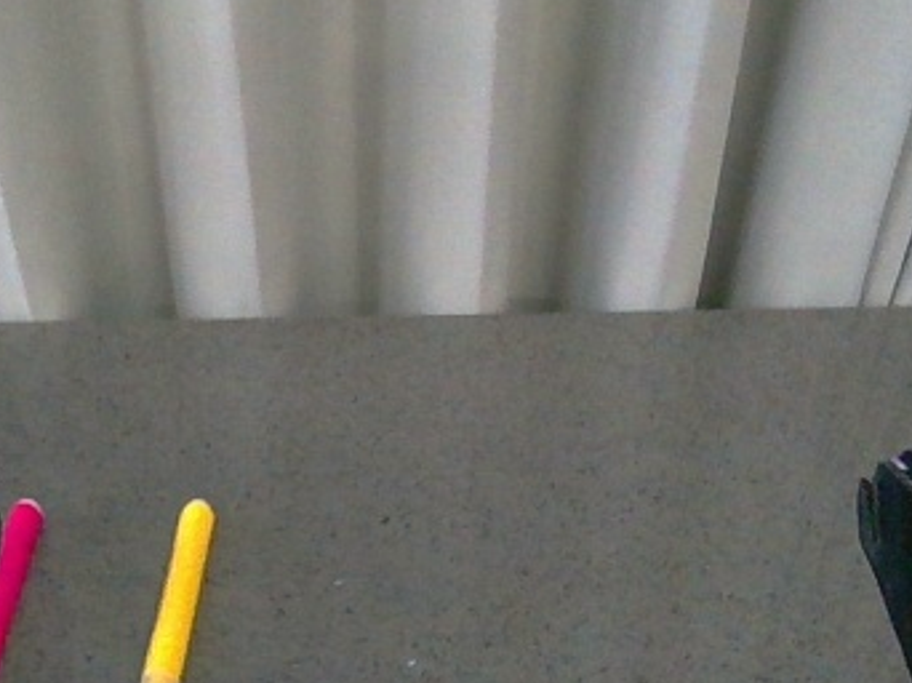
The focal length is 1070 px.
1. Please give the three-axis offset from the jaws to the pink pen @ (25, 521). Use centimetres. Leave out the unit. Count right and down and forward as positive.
(-15.0, +29.3, +28.9)
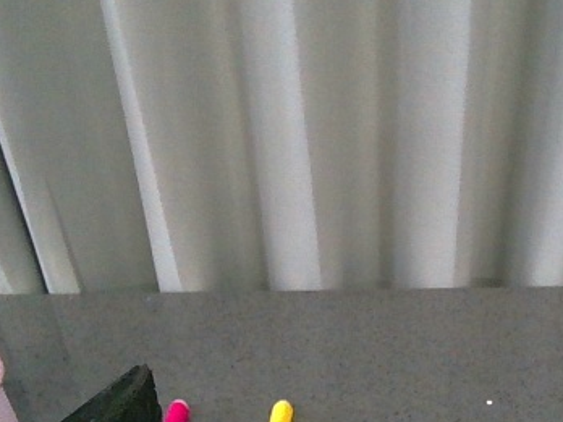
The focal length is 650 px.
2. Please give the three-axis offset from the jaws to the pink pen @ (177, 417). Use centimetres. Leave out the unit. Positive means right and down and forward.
(-14.9, +29.3, +28.4)
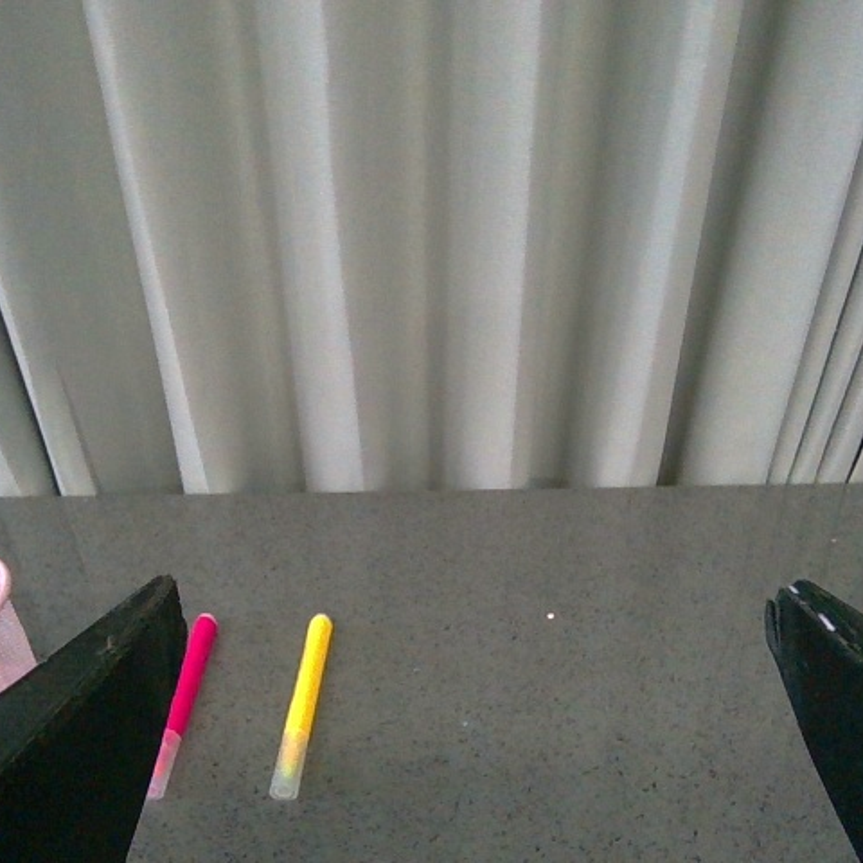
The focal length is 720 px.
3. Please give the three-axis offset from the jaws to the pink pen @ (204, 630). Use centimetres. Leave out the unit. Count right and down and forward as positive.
(-15.0, +29.4, +28.8)
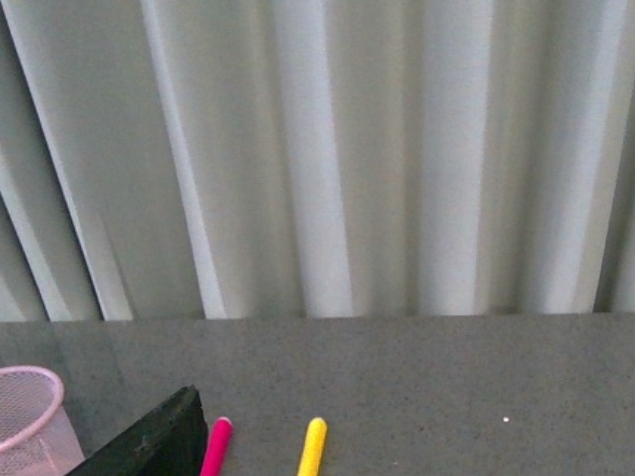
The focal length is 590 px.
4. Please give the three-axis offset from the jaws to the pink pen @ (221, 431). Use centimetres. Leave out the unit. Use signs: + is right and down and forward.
(-15.0, +29.3, +28.7)
